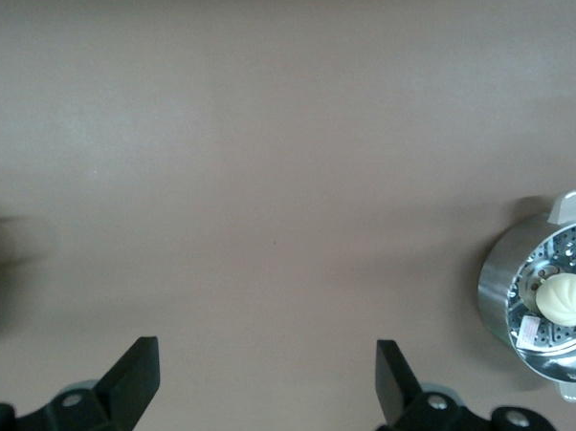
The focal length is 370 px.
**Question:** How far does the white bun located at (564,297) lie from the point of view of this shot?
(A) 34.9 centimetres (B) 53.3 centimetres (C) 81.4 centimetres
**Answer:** (B) 53.3 centimetres

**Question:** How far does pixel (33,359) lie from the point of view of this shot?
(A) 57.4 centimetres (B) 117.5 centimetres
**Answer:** (A) 57.4 centimetres

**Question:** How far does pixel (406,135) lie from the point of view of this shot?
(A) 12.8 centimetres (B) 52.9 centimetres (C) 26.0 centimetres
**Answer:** (B) 52.9 centimetres

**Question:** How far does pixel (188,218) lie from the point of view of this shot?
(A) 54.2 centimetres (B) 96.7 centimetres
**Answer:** (A) 54.2 centimetres

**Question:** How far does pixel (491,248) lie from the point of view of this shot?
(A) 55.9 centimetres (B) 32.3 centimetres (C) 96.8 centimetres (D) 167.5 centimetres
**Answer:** (A) 55.9 centimetres

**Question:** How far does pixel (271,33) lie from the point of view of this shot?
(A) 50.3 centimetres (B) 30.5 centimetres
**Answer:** (A) 50.3 centimetres

